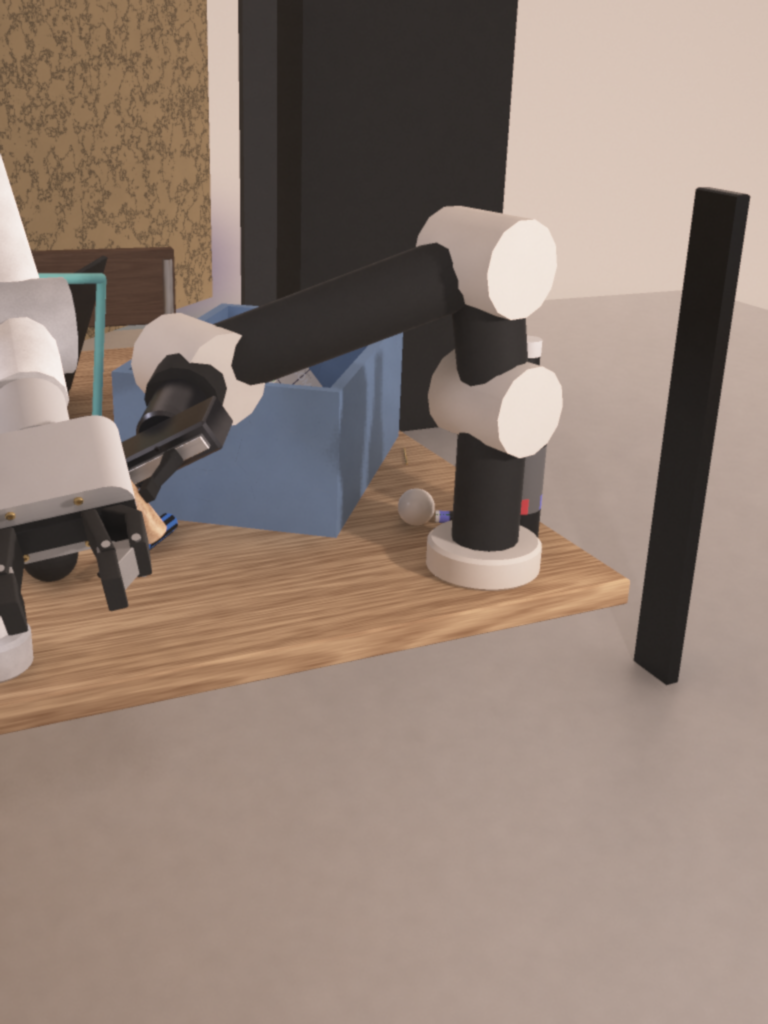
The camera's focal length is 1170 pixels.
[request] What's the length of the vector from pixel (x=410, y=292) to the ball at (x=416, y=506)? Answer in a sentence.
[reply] The real-world distance between pixel (x=410, y=292) and the ball at (x=416, y=506) is approximately 0.31 meters.
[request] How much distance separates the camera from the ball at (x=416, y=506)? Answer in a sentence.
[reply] The ball at (x=416, y=506) has a depth from the camera of 1.33 meters.
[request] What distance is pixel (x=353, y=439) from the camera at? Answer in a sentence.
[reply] Looking through the camera, pixel (x=353, y=439) is about 1.35 meters away.
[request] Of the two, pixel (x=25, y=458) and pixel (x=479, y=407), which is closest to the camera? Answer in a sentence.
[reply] Between pixel (x=25, y=458) and pixel (x=479, y=407), the one that comes first in depth is pixel (x=25, y=458).
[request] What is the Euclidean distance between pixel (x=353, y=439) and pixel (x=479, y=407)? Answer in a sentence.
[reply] A straight line from pixel (x=353, y=439) to pixel (x=479, y=407) would be 0.25 meters long.
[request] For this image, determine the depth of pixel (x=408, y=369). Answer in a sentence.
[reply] Pixel (x=408, y=369) lies at roughly 4.40 meters from the camera.
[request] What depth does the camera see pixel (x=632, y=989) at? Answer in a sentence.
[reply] The depth of pixel (x=632, y=989) is 1.87 meters.
